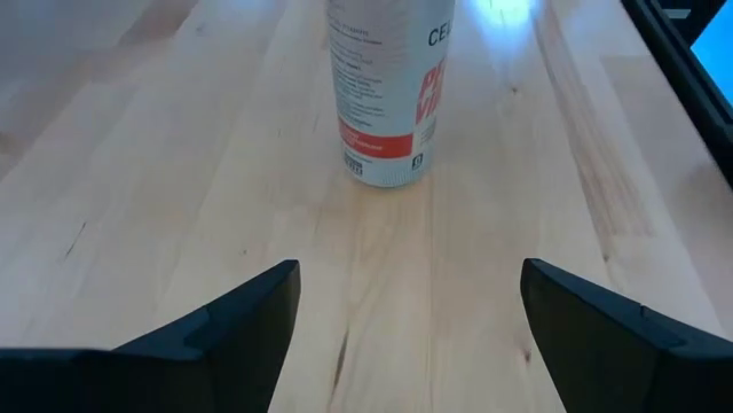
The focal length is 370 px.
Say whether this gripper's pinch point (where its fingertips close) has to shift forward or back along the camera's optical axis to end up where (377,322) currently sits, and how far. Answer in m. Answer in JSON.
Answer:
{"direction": "forward", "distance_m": 0.078}

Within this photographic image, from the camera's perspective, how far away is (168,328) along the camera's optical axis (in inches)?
2.62

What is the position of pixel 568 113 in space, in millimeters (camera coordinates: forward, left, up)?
(273, -147, 72)

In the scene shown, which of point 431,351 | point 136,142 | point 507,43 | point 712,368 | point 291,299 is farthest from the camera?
point 507,43

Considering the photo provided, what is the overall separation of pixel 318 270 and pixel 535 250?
12.2cm

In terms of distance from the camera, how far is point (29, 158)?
0.837 ft

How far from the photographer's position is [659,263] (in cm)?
20.4

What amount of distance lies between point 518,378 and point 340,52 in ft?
0.565

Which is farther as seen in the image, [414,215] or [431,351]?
[414,215]

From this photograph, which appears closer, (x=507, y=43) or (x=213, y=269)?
(x=213, y=269)

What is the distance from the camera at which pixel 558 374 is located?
0.087 metres

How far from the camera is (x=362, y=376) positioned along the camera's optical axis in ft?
0.569

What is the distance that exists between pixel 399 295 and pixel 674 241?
16.3cm

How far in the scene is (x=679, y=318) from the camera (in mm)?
187

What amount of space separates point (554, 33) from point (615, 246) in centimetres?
21.9

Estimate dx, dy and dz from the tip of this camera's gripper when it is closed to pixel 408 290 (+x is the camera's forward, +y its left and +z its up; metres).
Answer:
(0.087, -0.010, -0.023)

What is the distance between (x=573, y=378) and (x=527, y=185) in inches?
6.83

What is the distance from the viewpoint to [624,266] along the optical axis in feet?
0.667

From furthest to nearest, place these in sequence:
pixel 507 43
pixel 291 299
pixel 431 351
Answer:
pixel 507 43 > pixel 431 351 > pixel 291 299

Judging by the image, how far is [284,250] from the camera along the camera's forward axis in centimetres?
21.2

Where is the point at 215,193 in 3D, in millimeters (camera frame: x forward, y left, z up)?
(236, 98, 11)

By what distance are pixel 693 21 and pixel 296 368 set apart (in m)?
0.727

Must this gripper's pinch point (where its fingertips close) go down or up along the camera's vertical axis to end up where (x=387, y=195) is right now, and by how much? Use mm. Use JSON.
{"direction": "up", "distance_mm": 28}

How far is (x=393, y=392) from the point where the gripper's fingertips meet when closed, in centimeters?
8.8

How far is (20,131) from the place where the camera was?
10.67 inches

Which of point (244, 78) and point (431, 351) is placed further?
point (244, 78)

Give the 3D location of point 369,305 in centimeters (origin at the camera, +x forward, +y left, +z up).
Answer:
(19.3, 0.0, -4.9)
